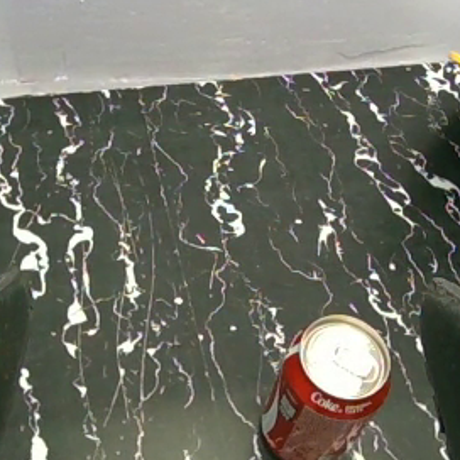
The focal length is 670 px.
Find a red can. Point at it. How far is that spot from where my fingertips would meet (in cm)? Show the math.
Where the fingertips would meet: pixel (221, 295), depth ~ 14.9 cm
Red can: pixel (334, 383), depth ~ 37.4 cm
Ahead = object depth - fingertip depth = 37.4 - 14.9 = 22.5 cm
Right of the fingertips ~ 6.1 cm
Down from the fingertips ~ 7.8 cm
Straight-line distance = sqrt(ahead**2 + right**2 + down**2) = sqrt(22.5**2 + 6.1**2 + 7.8**2) = 24.6 cm
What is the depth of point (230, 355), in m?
0.502
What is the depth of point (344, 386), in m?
0.374
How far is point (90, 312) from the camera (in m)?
0.511
